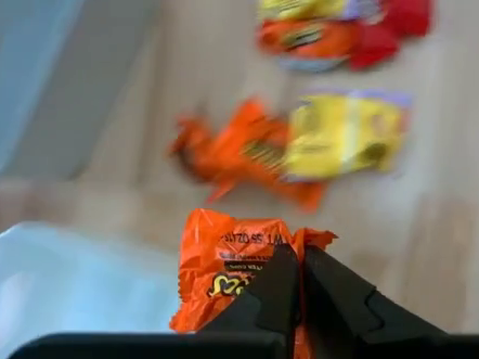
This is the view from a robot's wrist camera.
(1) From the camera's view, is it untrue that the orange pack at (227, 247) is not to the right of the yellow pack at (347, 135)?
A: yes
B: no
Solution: B: no
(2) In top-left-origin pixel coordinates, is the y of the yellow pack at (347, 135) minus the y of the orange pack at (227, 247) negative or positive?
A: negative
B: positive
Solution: A: negative
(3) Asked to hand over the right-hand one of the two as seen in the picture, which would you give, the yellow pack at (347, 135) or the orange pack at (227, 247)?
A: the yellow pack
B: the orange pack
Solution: A: the yellow pack
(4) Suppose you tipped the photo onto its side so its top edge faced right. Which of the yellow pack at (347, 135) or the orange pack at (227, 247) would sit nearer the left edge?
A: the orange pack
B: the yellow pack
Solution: A: the orange pack
